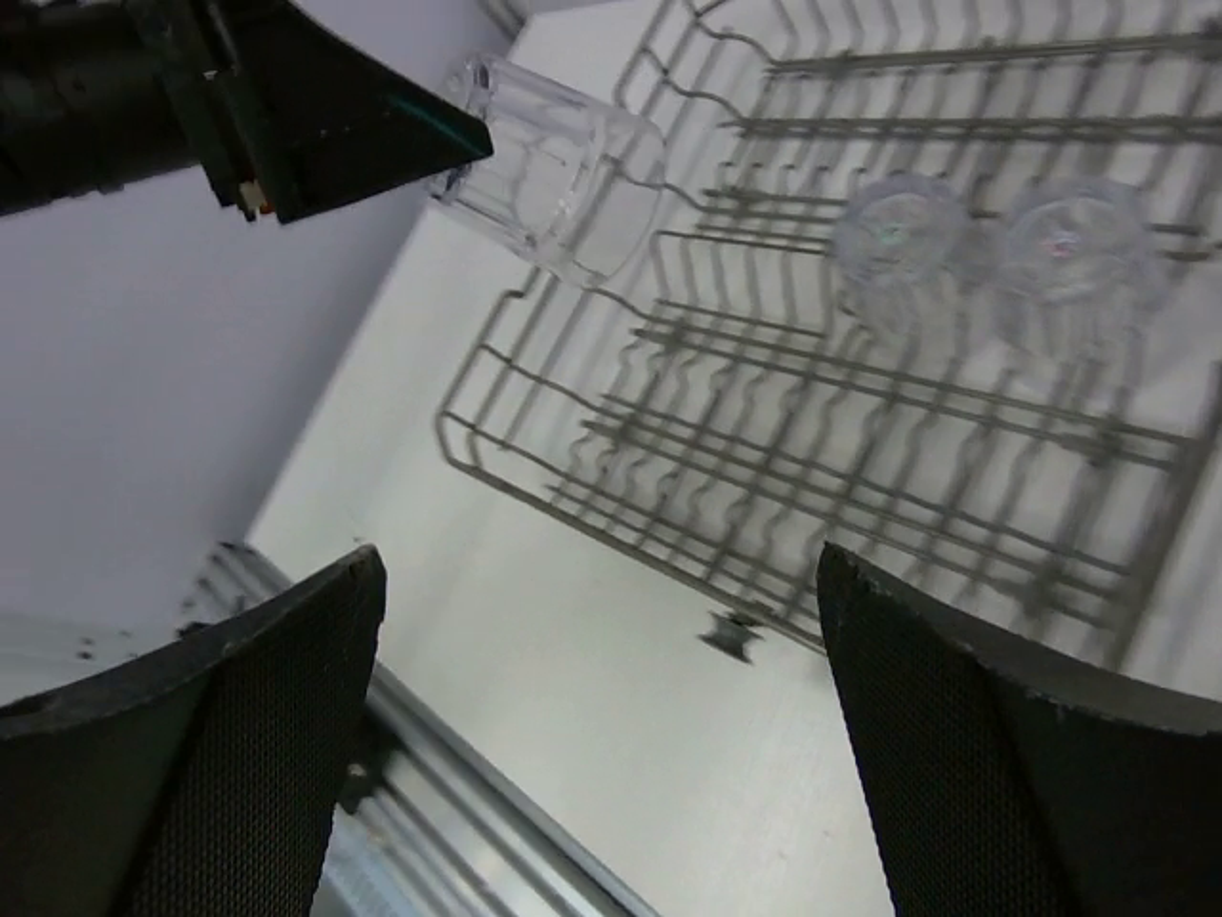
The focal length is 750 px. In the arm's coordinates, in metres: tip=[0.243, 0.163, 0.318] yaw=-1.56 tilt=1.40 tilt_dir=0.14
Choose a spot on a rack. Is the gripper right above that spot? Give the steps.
Rack: pixel (701, 411)
Where the gripper would land: (954, 737)
Error right in the image ≈ -0.122 m
Error up in the image ≈ 0.228 m
Image right, in the arm's axes = (cos(yaw), sin(yaw)) = (cos(-1.56), sin(-1.56)) = (0.011, -1.000)
Image up, in the arm's axes = (-sin(yaw), cos(yaw)) = (1.000, 0.011)
Move = error right * image right + error up * image up = -0.122 * (0.011, -1.000) + 0.228 * (1.000, 0.011) = (0.227, 0.125) m
Goal = tip + move = (0.243, 0.163) + (0.227, 0.125) = (0.470, 0.288) m
Length of the move = sqrt(0.227^2 + 0.125^2) = 0.259 m
Lined up (within 0.02 m)? 0.259 >= 0.02, so no
